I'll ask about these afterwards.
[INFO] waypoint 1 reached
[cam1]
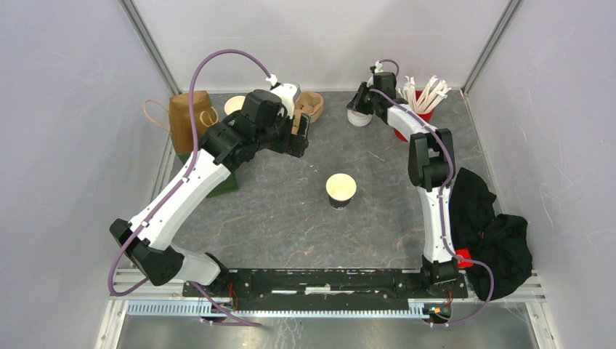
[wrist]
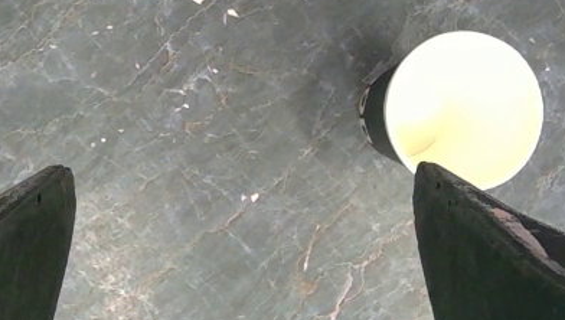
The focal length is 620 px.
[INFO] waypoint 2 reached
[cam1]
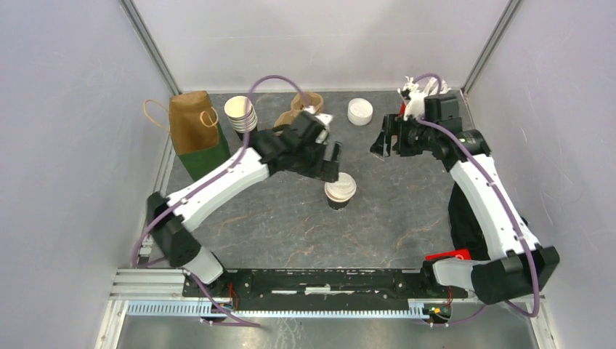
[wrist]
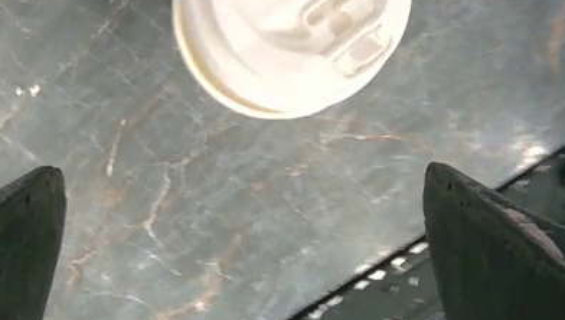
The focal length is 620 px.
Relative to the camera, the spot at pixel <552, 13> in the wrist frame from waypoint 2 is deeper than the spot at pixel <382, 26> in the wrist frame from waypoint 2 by 17.9 cm.
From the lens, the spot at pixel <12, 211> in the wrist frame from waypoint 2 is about 11.4 cm away.
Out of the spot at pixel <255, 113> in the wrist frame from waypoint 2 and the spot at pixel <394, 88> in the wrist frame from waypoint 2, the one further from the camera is the spot at pixel <394, 88> in the wrist frame from waypoint 2.
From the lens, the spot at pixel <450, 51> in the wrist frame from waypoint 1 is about 34.5 cm away.
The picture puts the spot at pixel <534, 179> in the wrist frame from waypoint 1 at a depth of 46.8 cm.
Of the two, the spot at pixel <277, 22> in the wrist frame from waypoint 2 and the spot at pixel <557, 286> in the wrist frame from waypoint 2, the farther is the spot at pixel <277, 22> in the wrist frame from waypoint 2.
